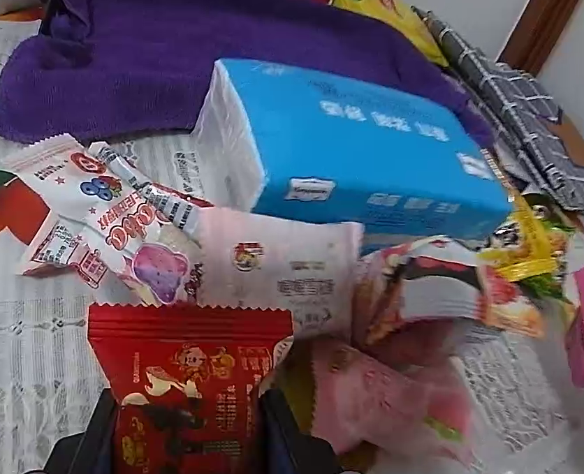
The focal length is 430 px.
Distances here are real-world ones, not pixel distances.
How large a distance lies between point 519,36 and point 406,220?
687 mm

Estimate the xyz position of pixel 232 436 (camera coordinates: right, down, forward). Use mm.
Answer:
(-13, 47, 93)

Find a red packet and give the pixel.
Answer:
(193, 366)

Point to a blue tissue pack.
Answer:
(352, 150)

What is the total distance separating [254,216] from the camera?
14.7 cm

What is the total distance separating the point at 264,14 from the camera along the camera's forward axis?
1.249 feet

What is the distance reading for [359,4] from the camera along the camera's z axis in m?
0.431

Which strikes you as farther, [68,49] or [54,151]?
[68,49]

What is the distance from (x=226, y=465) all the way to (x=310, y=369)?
0.064 m

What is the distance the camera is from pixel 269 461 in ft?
0.304

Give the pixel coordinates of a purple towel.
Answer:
(142, 65)

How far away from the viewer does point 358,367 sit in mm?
152

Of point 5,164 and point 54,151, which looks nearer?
point 54,151

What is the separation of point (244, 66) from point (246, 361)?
14.2cm

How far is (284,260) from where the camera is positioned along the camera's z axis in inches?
5.89

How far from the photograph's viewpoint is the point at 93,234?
5.09 inches

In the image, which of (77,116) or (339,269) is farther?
(77,116)

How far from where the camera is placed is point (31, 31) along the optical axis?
266 millimetres

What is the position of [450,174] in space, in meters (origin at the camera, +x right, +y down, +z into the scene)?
(0.079, -0.032, 0.201)

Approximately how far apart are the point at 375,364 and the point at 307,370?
0.026m
